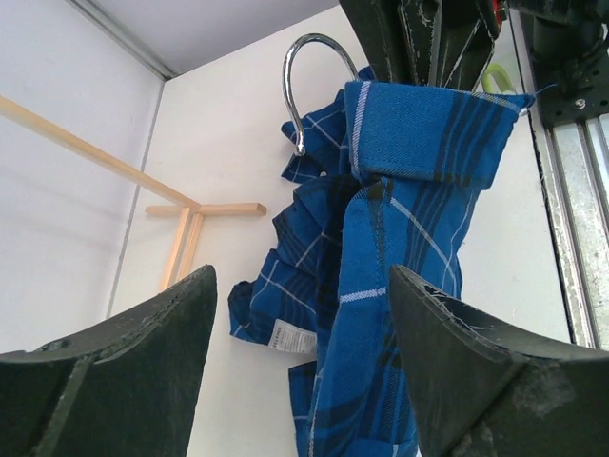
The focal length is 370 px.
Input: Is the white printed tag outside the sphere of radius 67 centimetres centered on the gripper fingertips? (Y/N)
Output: N
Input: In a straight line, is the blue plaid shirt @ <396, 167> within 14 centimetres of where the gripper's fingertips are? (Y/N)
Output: Y
